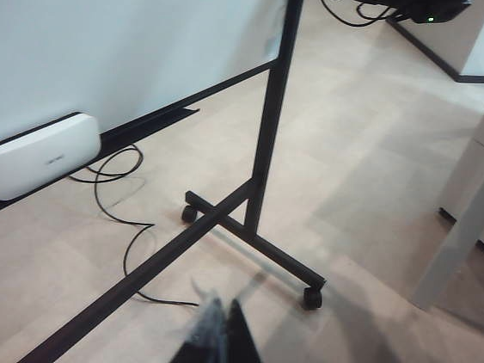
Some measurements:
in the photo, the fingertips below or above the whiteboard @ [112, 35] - below
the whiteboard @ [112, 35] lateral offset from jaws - left: 0.172m
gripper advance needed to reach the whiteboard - 0.411m
